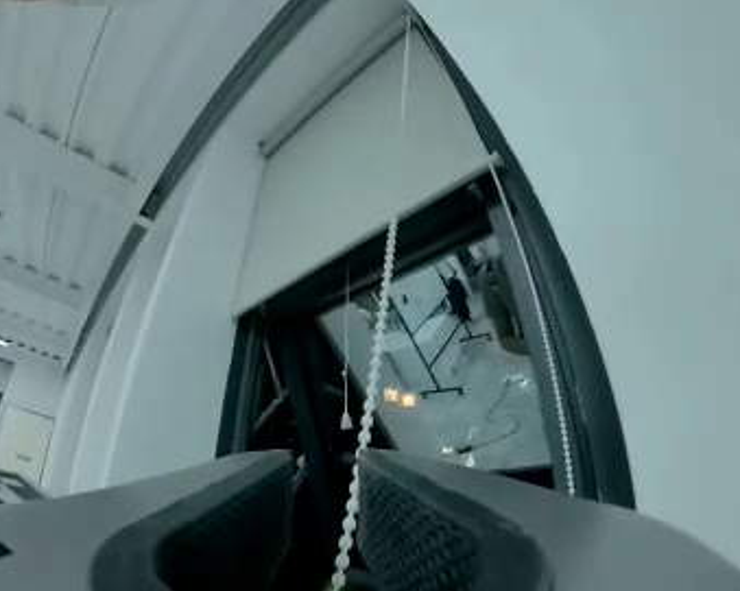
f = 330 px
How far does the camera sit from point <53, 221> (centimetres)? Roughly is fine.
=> About 178 centimetres
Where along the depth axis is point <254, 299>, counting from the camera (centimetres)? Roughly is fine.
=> About 82 centimetres
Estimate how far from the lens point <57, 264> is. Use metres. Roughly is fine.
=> About 2.20 metres
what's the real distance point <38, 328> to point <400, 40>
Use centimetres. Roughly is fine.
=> About 537 centimetres
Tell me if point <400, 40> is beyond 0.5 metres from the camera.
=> Yes
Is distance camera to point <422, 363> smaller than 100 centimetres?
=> No
